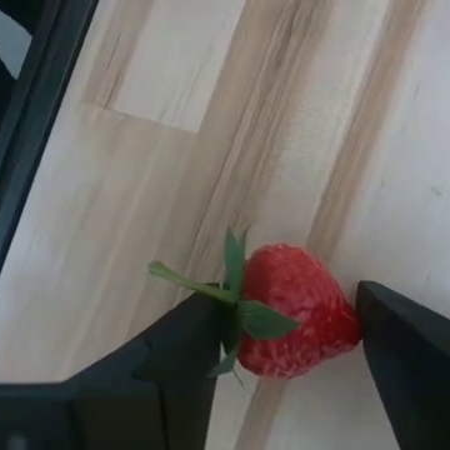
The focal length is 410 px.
how far till the fingertips are even with the black frame rail at column 9, row 188 -> Around 0.036m
how far should the hand go to the side and up or down to be in front of the black frame rail at column 9, row 188 -> Left by 0.093m and up by 0.020m
Find the depth of the red strawberry at column 291, row 311. -> Around 0.097m
